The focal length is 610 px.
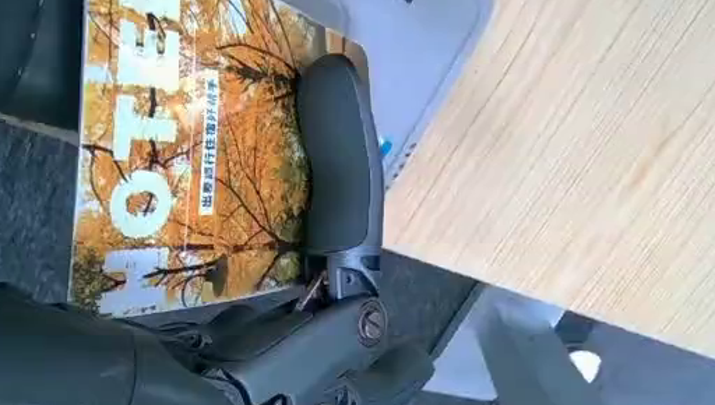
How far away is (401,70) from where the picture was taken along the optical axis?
0.18 metres

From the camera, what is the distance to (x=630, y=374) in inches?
73.35

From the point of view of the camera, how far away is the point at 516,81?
234 mm

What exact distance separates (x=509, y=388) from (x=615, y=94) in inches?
45.60

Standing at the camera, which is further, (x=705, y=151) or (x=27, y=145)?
(x=27, y=145)

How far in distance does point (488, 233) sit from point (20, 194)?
92.5 cm

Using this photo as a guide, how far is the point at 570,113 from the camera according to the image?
0.25 m

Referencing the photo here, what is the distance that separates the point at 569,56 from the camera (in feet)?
0.78

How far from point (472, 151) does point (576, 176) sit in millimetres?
58

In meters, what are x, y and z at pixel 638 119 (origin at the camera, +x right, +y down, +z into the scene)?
(0.121, -0.036, 0.267)

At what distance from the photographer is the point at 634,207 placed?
0.962 feet

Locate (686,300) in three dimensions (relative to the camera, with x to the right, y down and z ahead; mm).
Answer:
(185, 56, 348)

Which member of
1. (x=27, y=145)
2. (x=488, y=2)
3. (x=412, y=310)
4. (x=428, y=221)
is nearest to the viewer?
(x=488, y=2)

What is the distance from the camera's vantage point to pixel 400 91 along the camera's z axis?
0.590ft

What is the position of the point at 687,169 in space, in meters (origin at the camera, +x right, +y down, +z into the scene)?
(0.157, -0.016, 0.296)

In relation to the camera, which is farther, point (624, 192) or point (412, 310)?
point (412, 310)

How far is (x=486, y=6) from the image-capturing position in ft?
0.59

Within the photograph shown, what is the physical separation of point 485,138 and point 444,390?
52.69 inches

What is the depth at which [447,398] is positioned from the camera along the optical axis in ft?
5.15

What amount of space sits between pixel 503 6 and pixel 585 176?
93 millimetres

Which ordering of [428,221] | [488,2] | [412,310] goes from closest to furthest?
1. [488,2]
2. [428,221]
3. [412,310]

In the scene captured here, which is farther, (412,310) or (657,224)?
(412,310)

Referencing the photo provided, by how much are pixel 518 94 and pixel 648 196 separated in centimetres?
10.3
